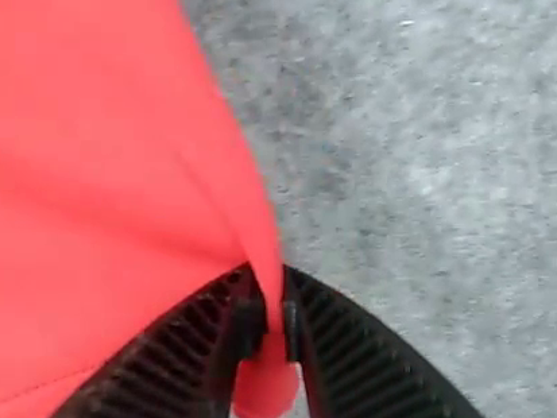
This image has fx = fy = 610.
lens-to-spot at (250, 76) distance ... 149 millimeters
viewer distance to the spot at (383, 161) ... 160 millimeters
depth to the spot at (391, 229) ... 169 millimeters
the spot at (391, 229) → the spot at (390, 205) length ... 8 millimeters
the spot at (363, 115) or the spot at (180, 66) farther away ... the spot at (363, 115)
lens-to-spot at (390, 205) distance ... 166 millimeters
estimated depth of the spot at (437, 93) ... 152 millimeters
